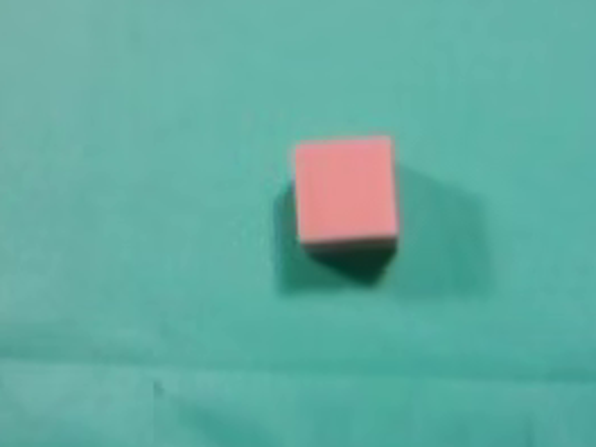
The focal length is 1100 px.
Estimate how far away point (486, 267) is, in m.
0.36
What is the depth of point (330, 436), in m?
0.36
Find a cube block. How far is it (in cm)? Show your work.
Position in the image: (344, 190)
Endpoints: (342, 140), (349, 249)
Apparent size = sqrt((349 - 342)^2 + (249 - 140)^2) = 109 px
Real size ≈ 3.3 cm
Distance = focal length * real size / apparent size = 1100 * 3.3 / 109 = 33.3 cm
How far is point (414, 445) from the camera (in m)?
0.36
